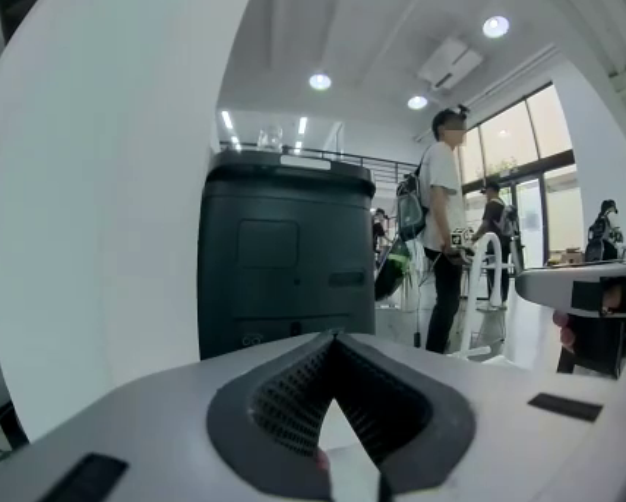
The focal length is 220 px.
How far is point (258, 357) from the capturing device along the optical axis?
85 millimetres

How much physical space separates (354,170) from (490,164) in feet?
20.513

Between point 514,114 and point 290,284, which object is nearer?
point 290,284

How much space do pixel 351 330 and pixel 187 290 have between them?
459mm

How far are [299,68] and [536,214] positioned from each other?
21.227 ft

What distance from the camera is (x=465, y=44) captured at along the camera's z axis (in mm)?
2756

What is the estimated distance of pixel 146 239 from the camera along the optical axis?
213mm

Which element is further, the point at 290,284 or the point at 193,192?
the point at 290,284

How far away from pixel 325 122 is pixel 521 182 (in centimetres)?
520.6

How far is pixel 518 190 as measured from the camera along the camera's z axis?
383.9 cm

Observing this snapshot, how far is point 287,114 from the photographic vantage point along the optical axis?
519.0 cm

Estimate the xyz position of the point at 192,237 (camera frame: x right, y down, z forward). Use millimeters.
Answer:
(-204, -19, 351)

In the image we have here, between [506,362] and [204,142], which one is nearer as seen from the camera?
[204,142]

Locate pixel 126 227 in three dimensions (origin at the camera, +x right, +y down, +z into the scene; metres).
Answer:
(-0.175, -0.017, 0.174)

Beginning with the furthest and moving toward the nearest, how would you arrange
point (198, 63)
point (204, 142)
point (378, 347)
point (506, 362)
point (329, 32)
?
point (329, 32) → point (506, 362) → point (204, 142) → point (198, 63) → point (378, 347)

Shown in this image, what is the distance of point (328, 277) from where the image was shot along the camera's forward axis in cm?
60.3

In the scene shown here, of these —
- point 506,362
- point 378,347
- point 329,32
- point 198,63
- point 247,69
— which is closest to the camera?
point 378,347

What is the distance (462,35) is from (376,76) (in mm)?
2226

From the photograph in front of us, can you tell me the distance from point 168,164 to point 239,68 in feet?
19.997

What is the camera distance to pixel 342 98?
4.989m

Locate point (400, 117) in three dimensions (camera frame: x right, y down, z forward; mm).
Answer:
(2487, -3818, 5373)

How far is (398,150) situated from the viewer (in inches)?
230.71

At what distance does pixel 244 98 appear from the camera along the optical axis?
4.885 metres
